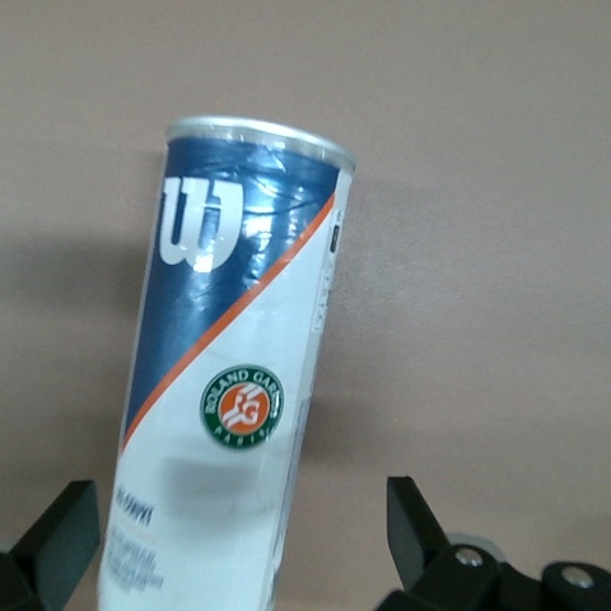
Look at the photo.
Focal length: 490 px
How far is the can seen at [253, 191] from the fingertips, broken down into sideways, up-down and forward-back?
0.00 m to the right, 0.10 m up and 0.00 m forward.
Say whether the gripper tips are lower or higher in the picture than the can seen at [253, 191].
Lower.
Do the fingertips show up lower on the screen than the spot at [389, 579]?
No.
